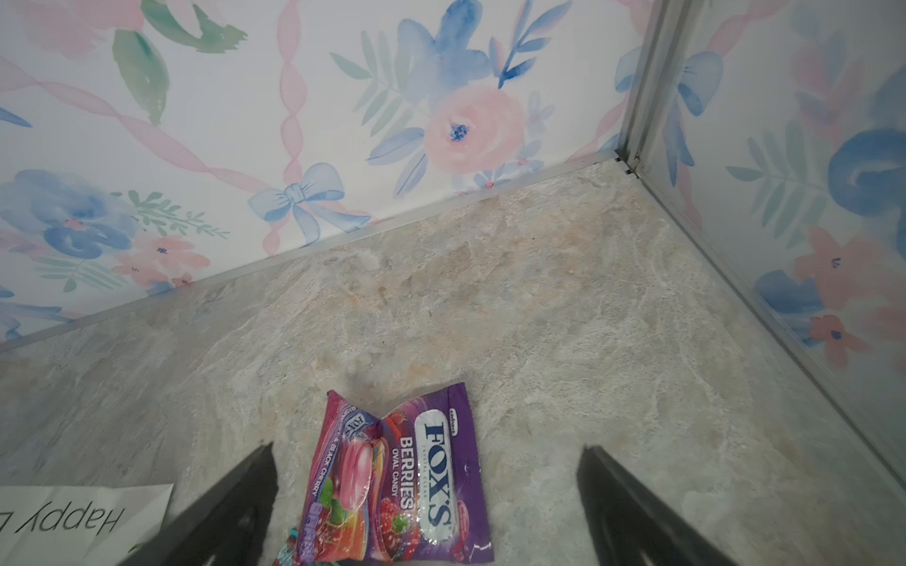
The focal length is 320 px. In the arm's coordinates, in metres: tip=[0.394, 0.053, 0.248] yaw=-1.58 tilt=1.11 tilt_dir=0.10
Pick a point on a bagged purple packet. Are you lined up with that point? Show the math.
Bagged purple packet: pixel (394, 500)
Spot straight below the gripper: (484, 506)
Error right in the image ~ -0.073 m
Error up in the image ~ 0.005 m
Image right, in the arm's axes = (cos(yaw), sin(yaw)) = (cos(-1.58), sin(-1.58)) = (-0.009, -1.000)
Image up, in the arm's axes = (-sin(yaw), cos(yaw)) = (1.000, -0.009)
Move = error right * image right + error up * image up = -0.073 * (-0.009, -1.000) + 0.005 * (1.000, -0.009) = (0.006, 0.073) m
Target = tip + move = (0.394, 0.053) + (0.006, 0.073) = (0.400, 0.126) m
Distance to move = sqrt(0.006**2 + 0.073**2) = 0.073 m
Lined up (within 0.02 m)? 0.073 >= 0.02, so no
